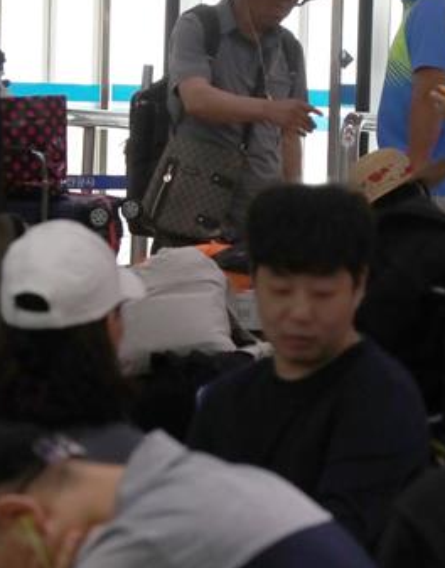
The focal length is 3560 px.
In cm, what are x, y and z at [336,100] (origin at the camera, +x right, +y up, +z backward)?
(59, 95, -1838)

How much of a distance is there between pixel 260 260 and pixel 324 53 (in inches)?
553

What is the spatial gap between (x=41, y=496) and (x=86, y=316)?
166 centimetres

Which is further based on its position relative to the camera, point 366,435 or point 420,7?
point 420,7

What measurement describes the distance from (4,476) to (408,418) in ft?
5.83

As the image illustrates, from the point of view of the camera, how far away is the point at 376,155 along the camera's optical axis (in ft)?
24.9

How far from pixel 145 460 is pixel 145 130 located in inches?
357

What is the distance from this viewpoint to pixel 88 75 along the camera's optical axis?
21678 mm

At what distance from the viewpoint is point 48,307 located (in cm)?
519

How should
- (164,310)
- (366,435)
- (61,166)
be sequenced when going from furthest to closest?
(61,166) > (164,310) > (366,435)

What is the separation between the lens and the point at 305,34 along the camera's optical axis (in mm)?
19652

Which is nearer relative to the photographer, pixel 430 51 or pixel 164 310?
pixel 164 310

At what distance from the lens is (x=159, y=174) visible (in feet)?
31.7

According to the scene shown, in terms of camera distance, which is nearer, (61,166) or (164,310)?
(164,310)

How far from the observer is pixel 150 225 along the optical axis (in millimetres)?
9609

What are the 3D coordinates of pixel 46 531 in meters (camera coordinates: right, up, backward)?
(-0.18, -0.25, -3.56)

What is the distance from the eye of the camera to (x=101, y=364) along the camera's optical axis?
5.18 meters

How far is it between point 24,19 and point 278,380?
16.5m

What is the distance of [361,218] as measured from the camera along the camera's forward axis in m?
5.59

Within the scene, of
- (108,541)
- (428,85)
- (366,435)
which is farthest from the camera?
(428,85)

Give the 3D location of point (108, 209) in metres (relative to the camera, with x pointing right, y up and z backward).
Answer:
(-0.39, 0.26, -12.33)

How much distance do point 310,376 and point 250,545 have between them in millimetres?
1827

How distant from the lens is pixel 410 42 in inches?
372
